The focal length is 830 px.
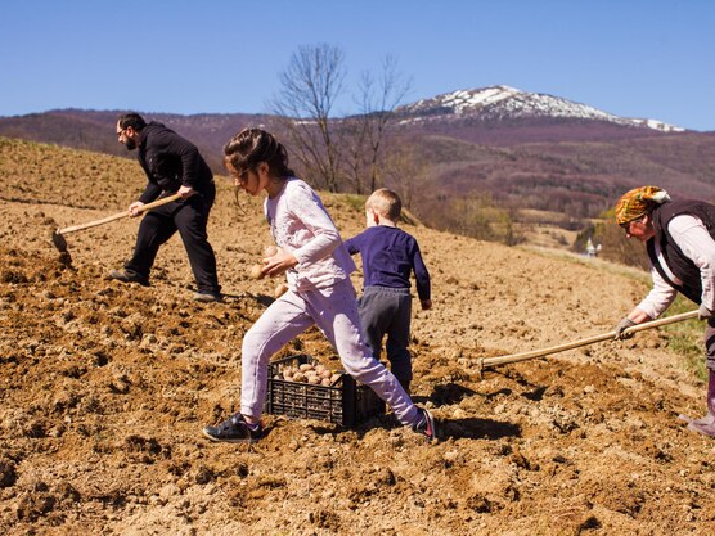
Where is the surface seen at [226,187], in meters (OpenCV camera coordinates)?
(-2.61, -1.62, 16.60)

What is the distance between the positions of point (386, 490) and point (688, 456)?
2.08 m

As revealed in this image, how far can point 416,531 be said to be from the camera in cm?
412

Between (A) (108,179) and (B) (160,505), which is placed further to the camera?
(A) (108,179)

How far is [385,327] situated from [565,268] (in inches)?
352

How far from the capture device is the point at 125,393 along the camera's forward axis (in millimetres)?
5722

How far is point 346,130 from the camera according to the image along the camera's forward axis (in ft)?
114

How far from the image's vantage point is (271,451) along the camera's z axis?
4.97m

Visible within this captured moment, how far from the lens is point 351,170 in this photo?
3485 centimetres

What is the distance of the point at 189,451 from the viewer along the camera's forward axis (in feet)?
16.1

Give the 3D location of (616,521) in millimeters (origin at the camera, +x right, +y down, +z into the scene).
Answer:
(1310, 1281, 4172)

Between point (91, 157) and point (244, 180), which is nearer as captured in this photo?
point (244, 180)

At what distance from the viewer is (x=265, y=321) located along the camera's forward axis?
4736mm

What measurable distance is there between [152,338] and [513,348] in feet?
11.7

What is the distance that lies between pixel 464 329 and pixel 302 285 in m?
4.42

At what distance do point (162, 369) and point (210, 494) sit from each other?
1.92m

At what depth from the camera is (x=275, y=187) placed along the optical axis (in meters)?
4.62

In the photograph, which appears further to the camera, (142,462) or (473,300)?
(473,300)

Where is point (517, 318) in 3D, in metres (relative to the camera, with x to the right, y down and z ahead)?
(1.89, 0.59, 9.76)

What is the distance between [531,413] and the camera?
5.70 metres

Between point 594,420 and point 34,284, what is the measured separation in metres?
5.19

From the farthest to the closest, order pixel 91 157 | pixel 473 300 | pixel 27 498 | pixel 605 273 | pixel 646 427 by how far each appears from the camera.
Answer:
pixel 91 157 > pixel 605 273 > pixel 473 300 > pixel 646 427 > pixel 27 498

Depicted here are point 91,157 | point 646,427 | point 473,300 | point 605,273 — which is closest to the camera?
point 646,427
